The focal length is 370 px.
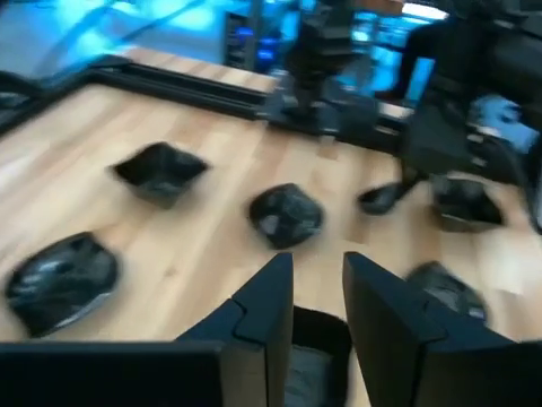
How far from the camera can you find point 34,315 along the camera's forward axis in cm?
28.9

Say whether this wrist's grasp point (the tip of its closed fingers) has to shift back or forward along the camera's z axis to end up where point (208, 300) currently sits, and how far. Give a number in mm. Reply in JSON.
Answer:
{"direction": "forward", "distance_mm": 233}

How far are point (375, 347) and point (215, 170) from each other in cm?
43.3

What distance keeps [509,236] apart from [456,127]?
224 millimetres

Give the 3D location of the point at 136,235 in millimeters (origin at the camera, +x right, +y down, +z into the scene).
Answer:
(-142, 34, 392)

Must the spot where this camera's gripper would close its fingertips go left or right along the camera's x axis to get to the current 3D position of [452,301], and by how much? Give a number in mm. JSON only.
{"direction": "right", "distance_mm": 156}

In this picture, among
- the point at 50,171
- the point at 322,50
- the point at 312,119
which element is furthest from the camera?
the point at 312,119

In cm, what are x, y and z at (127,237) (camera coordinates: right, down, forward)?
(-15.0, 3.6, 38.8)

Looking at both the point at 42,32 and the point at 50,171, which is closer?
the point at 50,171

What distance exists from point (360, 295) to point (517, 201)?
545 mm

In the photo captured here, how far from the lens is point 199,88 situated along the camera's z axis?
63.8cm

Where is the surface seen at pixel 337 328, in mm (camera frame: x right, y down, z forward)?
(56, 105, 303)

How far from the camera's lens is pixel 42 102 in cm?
55.2

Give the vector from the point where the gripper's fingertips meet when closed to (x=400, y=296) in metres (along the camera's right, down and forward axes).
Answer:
(0.012, -0.001, -0.035)

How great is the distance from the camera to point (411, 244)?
42.3 cm

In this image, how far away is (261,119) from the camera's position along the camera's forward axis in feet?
1.922

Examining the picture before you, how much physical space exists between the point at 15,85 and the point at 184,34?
9.814 ft

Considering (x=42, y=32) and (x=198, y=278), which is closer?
(x=198, y=278)

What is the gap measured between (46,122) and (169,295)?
36.0cm

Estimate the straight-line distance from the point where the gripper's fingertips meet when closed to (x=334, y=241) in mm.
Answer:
313

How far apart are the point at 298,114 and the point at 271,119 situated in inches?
1.73

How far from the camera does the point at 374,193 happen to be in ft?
1.461

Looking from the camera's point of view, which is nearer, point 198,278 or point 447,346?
point 447,346

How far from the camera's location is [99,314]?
320mm

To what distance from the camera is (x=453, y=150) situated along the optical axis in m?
0.313

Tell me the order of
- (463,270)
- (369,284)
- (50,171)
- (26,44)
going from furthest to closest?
(26,44), (50,171), (463,270), (369,284)

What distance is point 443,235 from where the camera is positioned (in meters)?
0.442
